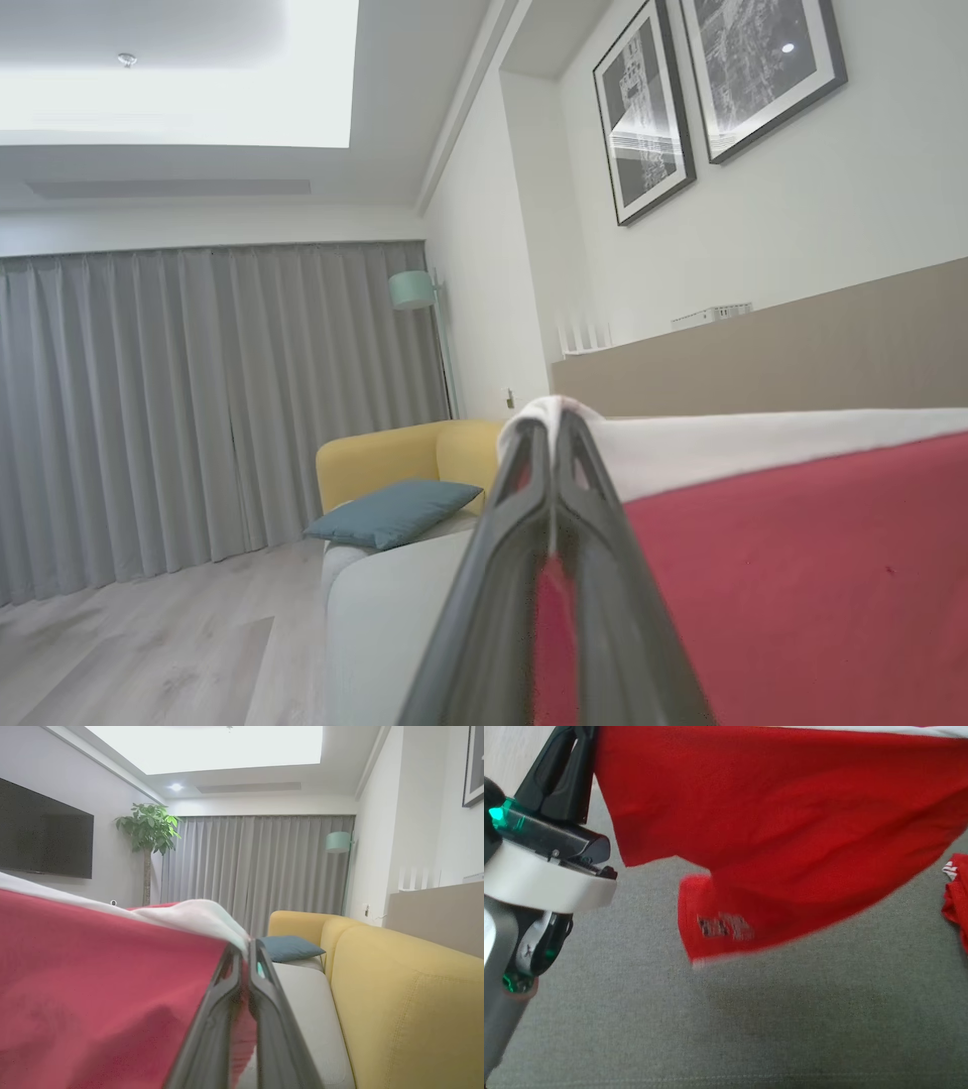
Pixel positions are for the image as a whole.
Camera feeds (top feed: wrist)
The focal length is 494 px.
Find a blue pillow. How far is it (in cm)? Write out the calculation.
Location: (392, 509)
Edges: (329, 542), (470, 485)
Size in the image = √((470 - 329)² + (542 - 485)²) = 152 px
Real size ≈ 52.9 cm
Depth = focal length × real size / size in the image = 494 × 52.9 / 152 = 171.9 cm
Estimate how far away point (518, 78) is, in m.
2.131
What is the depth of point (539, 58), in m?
2.054
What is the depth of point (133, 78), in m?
2.150
